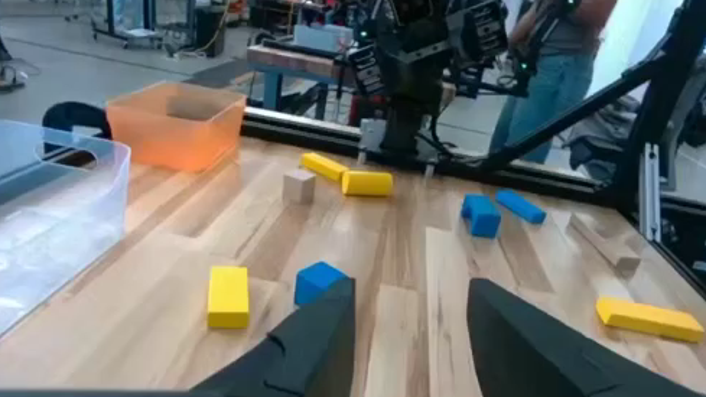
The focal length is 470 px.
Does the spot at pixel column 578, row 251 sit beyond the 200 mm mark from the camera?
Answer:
yes
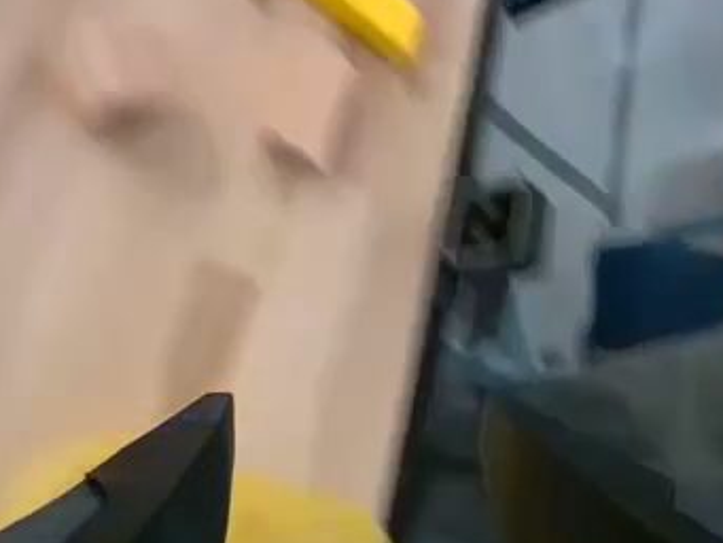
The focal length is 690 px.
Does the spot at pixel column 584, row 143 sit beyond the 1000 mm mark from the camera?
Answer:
yes
